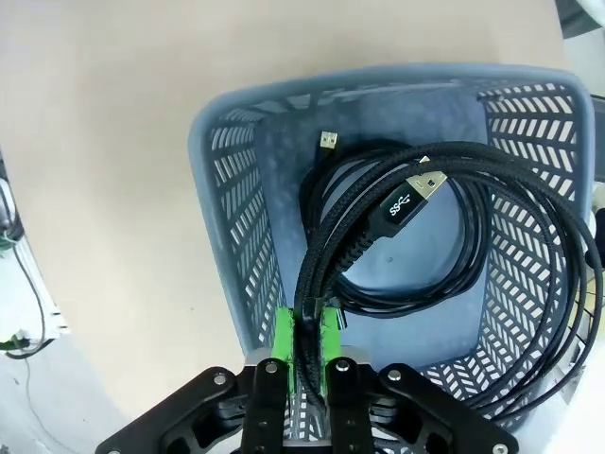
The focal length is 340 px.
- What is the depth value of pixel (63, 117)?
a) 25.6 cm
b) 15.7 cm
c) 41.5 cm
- a
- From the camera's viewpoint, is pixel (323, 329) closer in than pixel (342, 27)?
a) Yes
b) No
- a
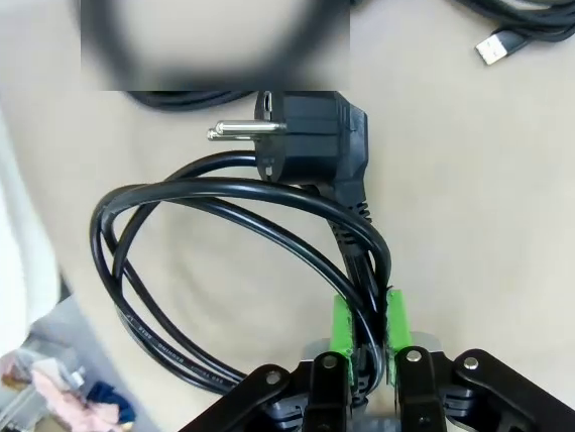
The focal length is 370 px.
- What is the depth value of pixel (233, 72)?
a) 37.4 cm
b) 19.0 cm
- b
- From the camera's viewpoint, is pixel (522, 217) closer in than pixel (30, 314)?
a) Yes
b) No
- a
